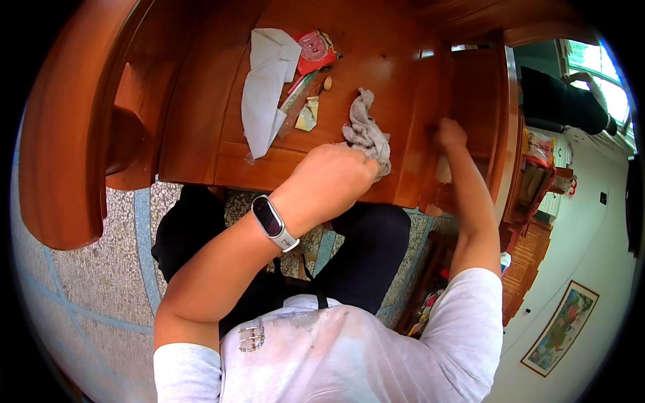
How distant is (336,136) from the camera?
35.8 cm

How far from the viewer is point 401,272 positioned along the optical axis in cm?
128.5

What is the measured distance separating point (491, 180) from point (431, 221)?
3.406ft

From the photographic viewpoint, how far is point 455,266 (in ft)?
0.805

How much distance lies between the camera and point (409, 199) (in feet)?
1.636

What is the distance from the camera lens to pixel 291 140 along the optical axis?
0.325 metres

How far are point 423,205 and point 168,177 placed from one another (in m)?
0.562

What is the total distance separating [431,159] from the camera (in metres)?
0.490

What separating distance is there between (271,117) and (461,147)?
0.358m

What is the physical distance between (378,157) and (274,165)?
0.173 metres

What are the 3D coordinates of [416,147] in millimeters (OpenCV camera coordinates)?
(222, -141, 467)

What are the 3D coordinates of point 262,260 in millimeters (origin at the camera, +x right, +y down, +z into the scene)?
(-67, 58, 202)

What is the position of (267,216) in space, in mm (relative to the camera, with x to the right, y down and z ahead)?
(-56, 12, 191)

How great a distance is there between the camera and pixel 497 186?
322mm

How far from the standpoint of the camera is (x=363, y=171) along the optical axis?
0.714 feet

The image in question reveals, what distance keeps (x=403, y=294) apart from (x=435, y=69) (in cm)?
151.2

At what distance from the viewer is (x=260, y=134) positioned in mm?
278

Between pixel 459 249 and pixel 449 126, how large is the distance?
26.8 centimetres

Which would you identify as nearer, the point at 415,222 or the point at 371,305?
the point at 371,305
